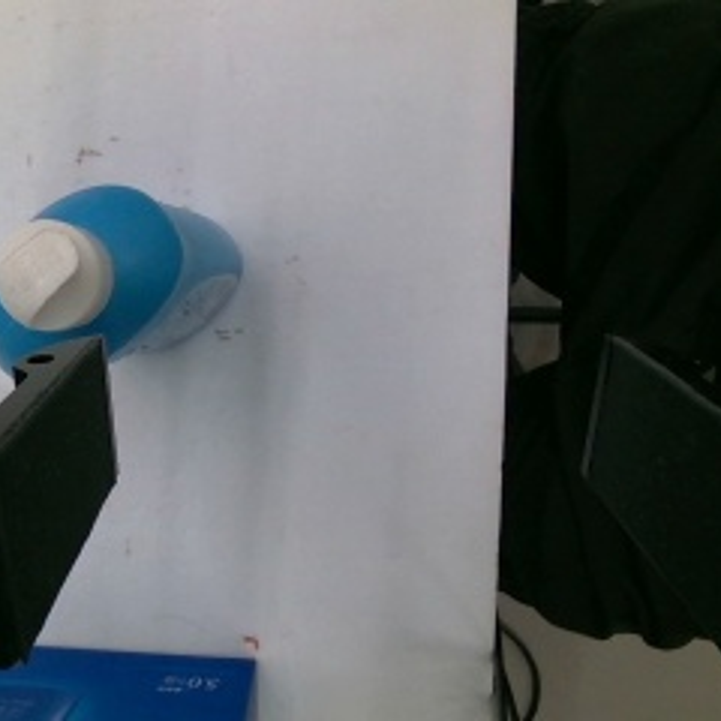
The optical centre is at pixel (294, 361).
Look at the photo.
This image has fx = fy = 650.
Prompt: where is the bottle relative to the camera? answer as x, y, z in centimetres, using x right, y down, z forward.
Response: (-5.6, -2.9, 20.5)

